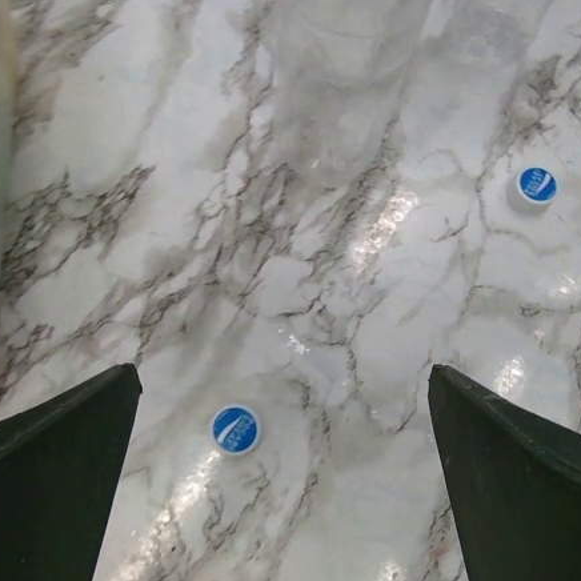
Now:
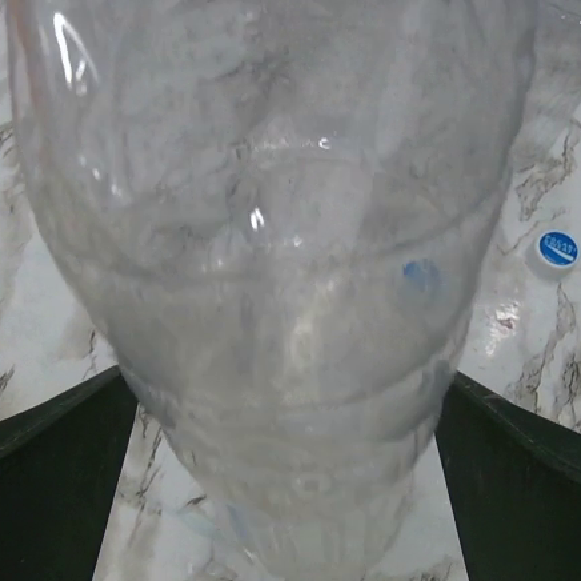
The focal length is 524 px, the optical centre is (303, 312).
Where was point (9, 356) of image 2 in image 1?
[154, 154]
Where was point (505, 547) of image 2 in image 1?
on the gripper
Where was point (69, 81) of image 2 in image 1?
out of view
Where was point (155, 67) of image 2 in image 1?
out of view
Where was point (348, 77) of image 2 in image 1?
out of view
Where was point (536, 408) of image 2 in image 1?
out of view
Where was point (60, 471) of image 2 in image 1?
on the gripper
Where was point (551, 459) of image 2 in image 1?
on the gripper
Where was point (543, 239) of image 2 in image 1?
out of view
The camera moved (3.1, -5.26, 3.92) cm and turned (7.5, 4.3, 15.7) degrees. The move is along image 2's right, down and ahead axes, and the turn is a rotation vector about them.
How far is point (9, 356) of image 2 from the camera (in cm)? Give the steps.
Same point in image 1: (154, 154)
Lens distortion: small
Without the rotation = (154, 154) rotated by (-7.5, -4.3, -15.7) degrees = (87, 273)
Shift in y = 273 - 356 = -83 px
Pixels from centre = 273 - 312 = -39 px
Depth = (focal length · move down - pixels from centre · move ahead) / shift = (524 · (-5.26) - (-39) · 3.92) / (-83) = (-2756.24 - (-152.88)) / (-83) = -2603.36 / (-83) = 31.4 cm
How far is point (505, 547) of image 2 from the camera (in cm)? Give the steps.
Same point in image 1: it moves with the camera, so can't triangulate
Depth by eye ≈ 9.6 cm
